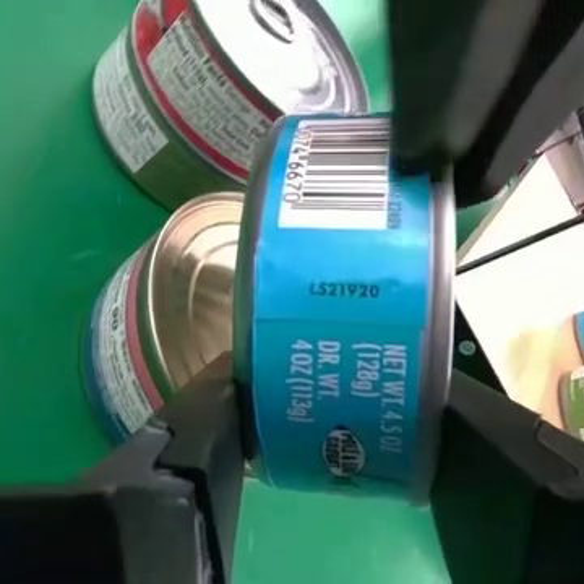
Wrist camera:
**Should the gripper move right or left so that it ends up farther from the silver-topped can at pixel (159, 309)?
A: right
B: left**
A

**From the camera's view, to reach the silver-topped can at pixel (159, 309), which way must the blue-labelled can at pixel (346, 292) travel horizontally?
A: right
B: left**
B

**Look at the blue-labelled can at pixel (346, 292). Is the silver-topped can at pixel (159, 309) closer to the camera than that, or farther?
A: farther
B: closer**
A

